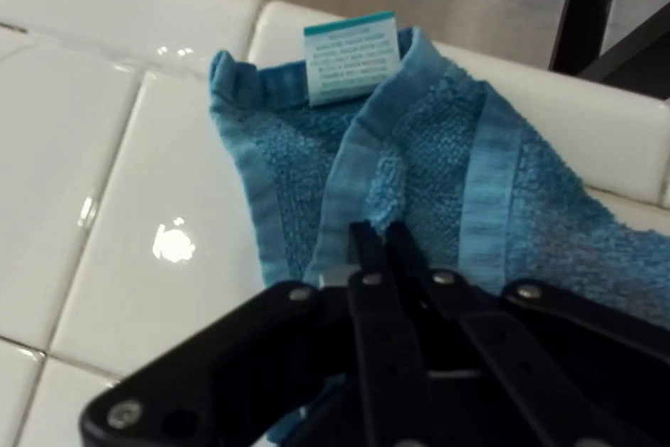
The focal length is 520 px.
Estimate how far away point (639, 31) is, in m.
0.706
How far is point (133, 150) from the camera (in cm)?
19.5
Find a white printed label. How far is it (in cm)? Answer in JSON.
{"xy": [352, 60], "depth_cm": 18.0}
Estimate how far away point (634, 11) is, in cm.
112.5
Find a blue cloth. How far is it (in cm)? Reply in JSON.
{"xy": [427, 141], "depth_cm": 17.3}
